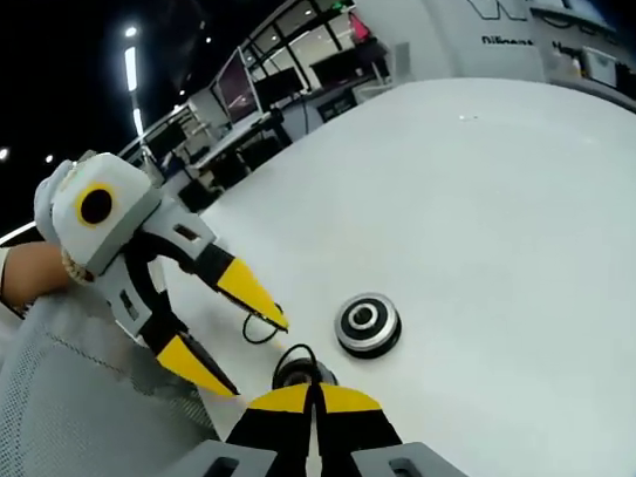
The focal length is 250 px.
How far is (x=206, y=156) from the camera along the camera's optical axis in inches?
27.02

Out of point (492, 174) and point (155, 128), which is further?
point (155, 128)

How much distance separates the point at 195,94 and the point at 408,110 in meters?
5.340

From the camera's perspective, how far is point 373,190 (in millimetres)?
304

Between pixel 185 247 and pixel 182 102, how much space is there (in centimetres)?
562.4

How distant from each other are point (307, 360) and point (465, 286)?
0.123m

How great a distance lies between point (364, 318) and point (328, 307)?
0.157 feet

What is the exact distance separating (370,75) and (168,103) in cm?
412.7

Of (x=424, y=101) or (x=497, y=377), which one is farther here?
(x=424, y=101)

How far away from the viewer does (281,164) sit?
1.849ft

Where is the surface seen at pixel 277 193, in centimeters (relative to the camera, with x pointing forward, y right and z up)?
(43.0, -7.2, 7.9)

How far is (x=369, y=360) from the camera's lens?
0.480 ft

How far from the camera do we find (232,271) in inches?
5.17

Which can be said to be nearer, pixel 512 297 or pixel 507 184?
pixel 512 297

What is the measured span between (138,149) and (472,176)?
568.9 cm

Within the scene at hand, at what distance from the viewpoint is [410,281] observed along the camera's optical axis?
0.591 feet

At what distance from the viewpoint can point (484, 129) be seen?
321 mm

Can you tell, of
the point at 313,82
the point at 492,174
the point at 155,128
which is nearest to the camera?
the point at 492,174

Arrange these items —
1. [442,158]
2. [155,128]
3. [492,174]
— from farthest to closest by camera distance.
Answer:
1. [155,128]
2. [442,158]
3. [492,174]

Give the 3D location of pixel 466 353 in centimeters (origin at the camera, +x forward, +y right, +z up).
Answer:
(12.0, 9.2, -6.8)

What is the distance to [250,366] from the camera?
0.179 metres

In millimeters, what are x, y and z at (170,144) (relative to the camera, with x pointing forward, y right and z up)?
(2922, -2090, 1391)

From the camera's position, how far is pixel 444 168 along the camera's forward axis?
0.912 feet
